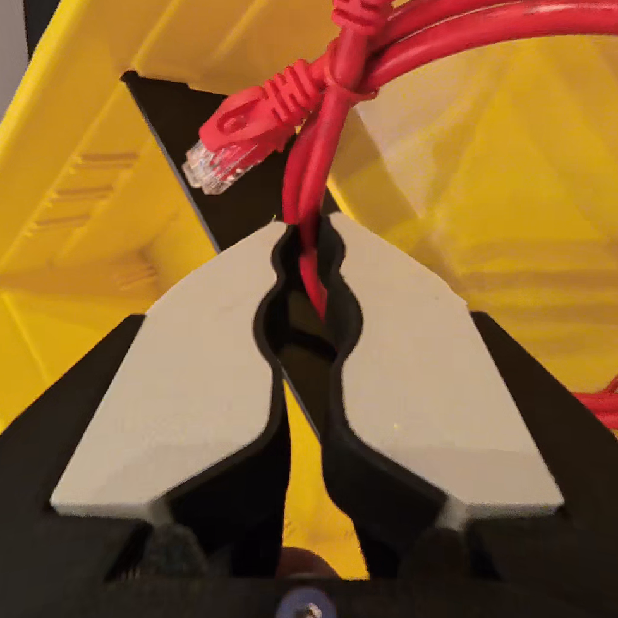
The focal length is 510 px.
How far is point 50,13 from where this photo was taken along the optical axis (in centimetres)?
28.5

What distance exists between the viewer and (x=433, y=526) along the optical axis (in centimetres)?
6.6

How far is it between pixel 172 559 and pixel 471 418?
0.144 ft

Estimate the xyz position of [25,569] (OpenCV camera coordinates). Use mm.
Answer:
(-32, 29, 59)

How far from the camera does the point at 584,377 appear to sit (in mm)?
180

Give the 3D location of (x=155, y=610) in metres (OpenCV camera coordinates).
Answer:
(-0.015, 0.029, 0.053)

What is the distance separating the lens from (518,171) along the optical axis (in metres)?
0.171

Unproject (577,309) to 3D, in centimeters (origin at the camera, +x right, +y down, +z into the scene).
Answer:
(9.2, -0.1, 17.4)

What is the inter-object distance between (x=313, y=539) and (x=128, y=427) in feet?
0.658

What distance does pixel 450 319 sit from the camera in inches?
3.66

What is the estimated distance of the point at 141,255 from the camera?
0.288m

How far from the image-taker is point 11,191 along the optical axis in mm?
183

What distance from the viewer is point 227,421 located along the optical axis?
0.247 ft

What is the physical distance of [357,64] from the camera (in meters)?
0.096
